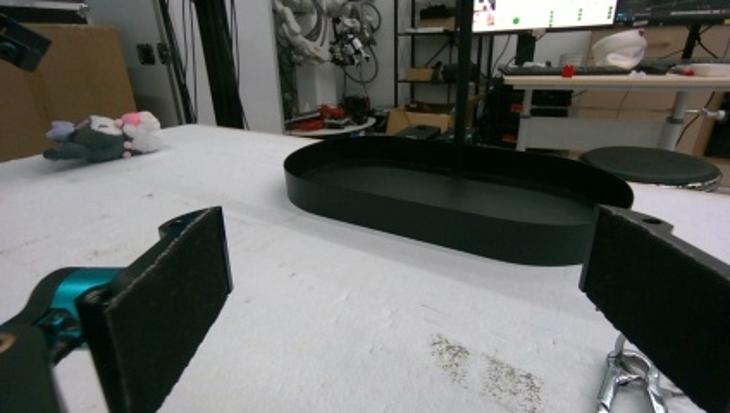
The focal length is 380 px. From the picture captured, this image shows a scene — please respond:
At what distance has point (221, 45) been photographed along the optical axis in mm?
1364

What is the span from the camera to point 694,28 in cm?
142.6

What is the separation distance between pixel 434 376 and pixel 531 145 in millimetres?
1837

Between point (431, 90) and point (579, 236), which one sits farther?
point (431, 90)

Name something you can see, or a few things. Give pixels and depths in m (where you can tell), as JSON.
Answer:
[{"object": "small metal ring", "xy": [632, 379]}, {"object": "plush toy", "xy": [98, 136], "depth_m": 0.466}]

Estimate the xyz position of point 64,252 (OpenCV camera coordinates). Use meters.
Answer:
(-0.220, 0.034, 0.272)

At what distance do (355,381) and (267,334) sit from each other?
54mm

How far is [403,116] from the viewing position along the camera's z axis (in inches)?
107.41

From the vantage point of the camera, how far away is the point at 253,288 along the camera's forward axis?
22.4 cm

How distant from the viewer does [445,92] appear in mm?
3200

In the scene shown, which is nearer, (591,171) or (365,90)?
(591,171)

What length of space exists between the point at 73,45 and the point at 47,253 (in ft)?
5.982

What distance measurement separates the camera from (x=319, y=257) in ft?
0.833

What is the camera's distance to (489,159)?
37.4 centimetres

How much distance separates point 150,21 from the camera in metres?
1.959

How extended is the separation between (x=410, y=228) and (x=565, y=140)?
173.7 cm

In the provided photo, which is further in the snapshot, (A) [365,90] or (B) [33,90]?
(A) [365,90]

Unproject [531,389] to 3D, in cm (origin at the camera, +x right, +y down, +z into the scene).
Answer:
(6.9, 7.6, 15.4)
